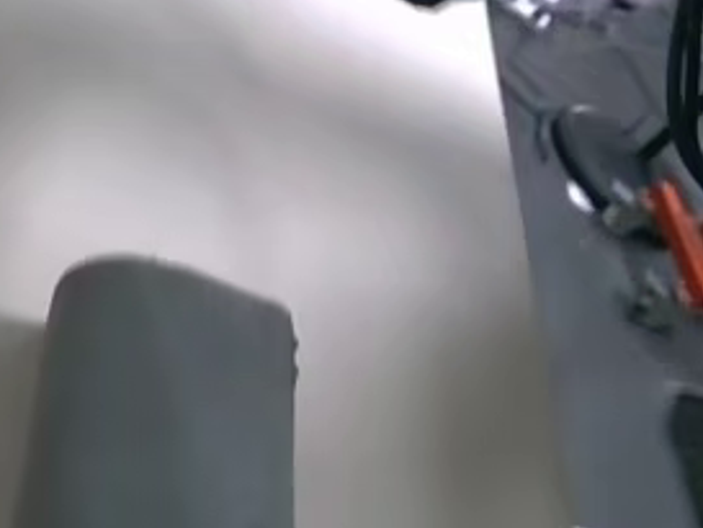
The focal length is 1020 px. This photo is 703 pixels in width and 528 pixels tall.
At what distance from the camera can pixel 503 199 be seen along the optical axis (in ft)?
1.354

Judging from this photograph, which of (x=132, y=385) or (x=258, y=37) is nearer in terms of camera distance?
(x=132, y=385)

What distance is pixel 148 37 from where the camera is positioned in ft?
1.119

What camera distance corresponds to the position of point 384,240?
34.8 cm

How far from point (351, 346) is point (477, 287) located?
7.6 centimetres

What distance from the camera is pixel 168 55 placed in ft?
1.121

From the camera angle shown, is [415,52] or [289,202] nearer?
[289,202]

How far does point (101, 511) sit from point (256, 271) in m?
0.124

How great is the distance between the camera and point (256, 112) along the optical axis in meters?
0.351

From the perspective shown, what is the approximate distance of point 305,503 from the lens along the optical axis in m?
0.254

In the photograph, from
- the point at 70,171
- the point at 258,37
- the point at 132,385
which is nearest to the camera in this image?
the point at 132,385

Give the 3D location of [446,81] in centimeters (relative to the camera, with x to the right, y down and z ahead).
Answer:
(3.9, -7.8, 45.2)

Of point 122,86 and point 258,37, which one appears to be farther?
point 258,37

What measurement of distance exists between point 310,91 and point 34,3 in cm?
10.7

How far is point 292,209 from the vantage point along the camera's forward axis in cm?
32.9

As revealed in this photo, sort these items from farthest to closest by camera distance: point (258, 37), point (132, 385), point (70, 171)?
point (258, 37)
point (70, 171)
point (132, 385)

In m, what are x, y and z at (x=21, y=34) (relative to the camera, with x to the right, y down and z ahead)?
(-0.100, -0.070, 0.303)

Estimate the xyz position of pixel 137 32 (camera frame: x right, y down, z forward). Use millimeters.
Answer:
(-72, -78, 340)

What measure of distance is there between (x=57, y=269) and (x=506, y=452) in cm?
14.8

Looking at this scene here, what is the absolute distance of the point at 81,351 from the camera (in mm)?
209

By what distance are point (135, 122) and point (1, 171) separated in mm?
57

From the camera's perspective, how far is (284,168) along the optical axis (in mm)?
341

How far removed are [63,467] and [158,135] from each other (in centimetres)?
14.6
